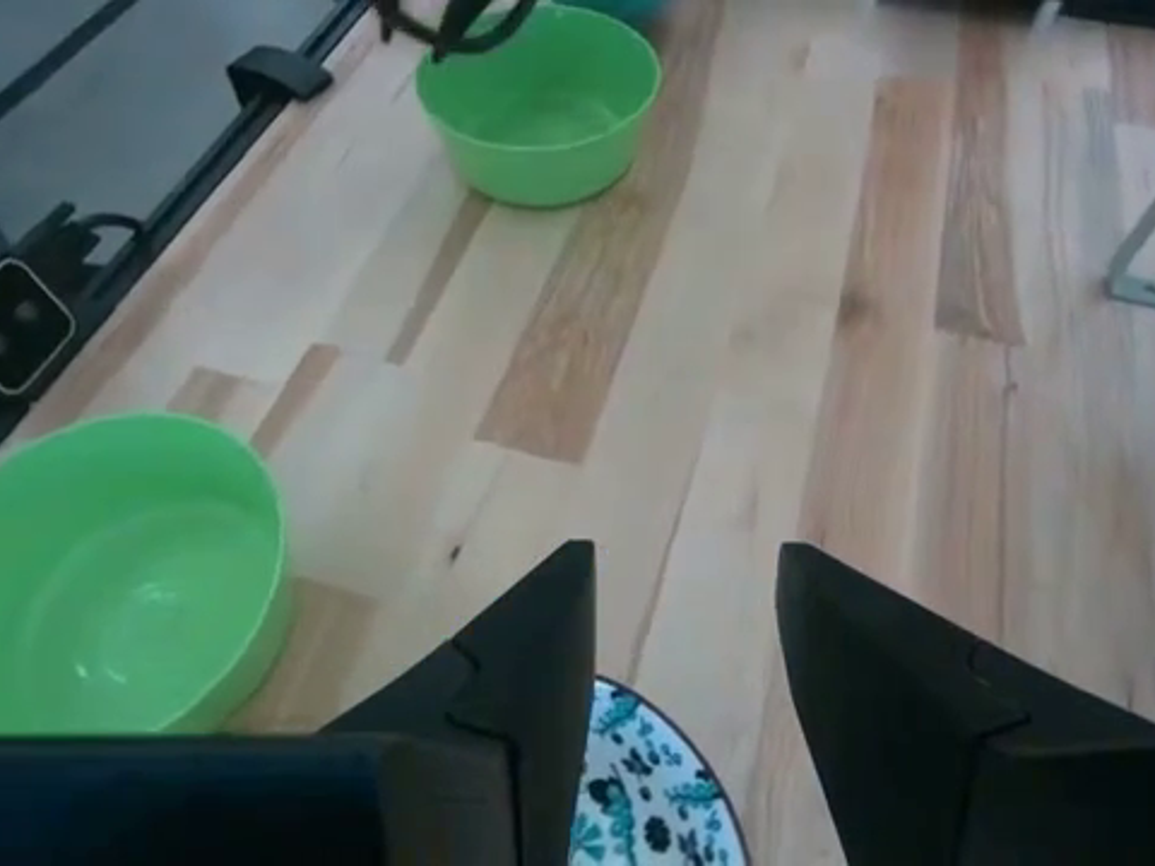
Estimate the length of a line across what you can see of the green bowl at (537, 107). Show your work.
Actual span ≈ 11.5 cm
Edges: (449, 155), (656, 59)
Span in pixels = √((656 − 449)² + (155 − 59)²) = 228 px
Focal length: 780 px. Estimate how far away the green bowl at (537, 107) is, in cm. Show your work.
Depth = focal length × actual span / span in pixels = 780 × 11.5 / 228 = 39.3 cm
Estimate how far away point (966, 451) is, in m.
0.320
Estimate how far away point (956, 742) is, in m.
0.061
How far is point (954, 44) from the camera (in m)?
0.477
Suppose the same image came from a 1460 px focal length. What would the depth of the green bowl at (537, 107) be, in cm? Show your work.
Depth = focal length × actual span / span in pixels = 1460 × 11.5 / 228 = 73.6 cm
